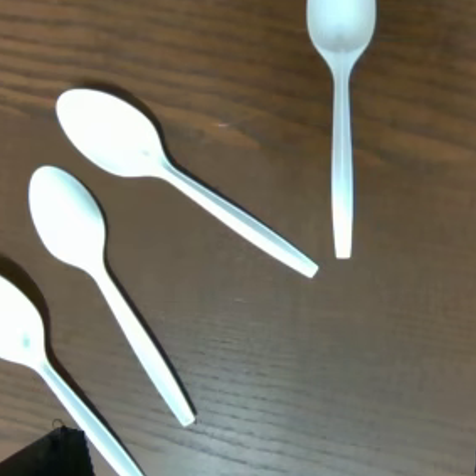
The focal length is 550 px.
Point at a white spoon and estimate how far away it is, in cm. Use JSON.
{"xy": [68, 219], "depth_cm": 30.8}
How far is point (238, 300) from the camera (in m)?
0.311
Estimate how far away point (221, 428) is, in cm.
31.3
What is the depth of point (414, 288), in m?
0.307
